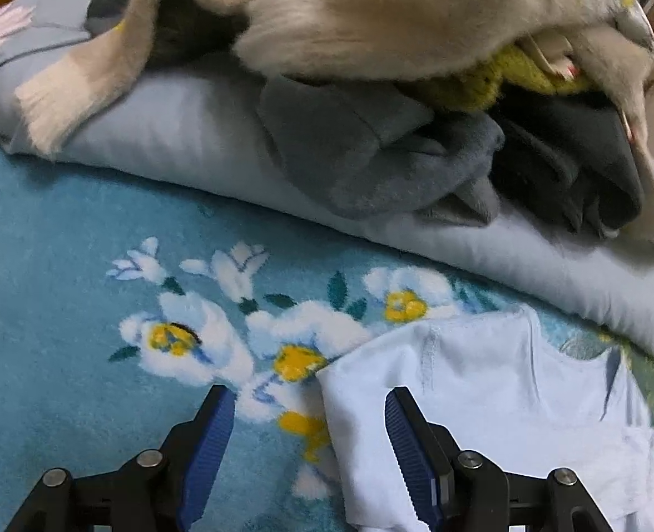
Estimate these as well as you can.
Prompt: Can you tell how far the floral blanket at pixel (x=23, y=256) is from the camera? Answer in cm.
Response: I'd estimate 15 cm.

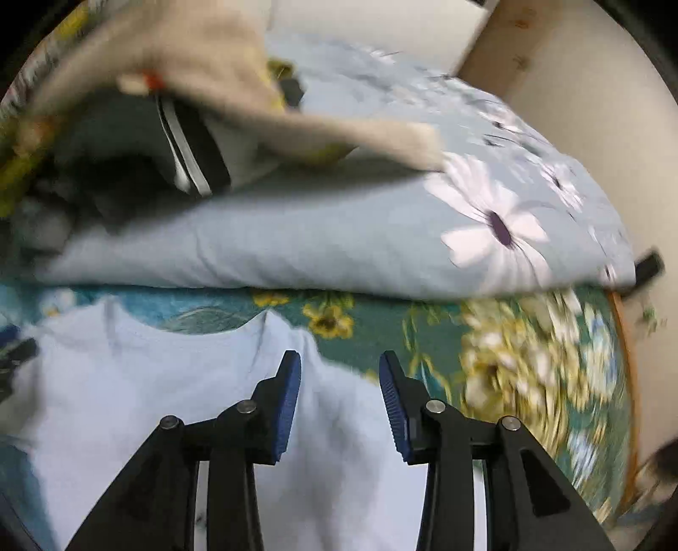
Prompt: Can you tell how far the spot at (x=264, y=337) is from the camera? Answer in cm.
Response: I'd estimate 19 cm.

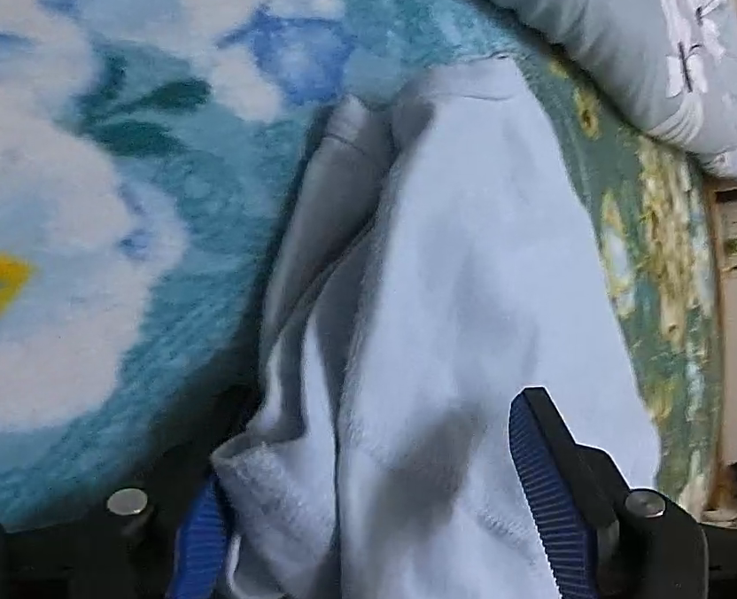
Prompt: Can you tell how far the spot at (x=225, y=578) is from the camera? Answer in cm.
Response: I'd estimate 10 cm.

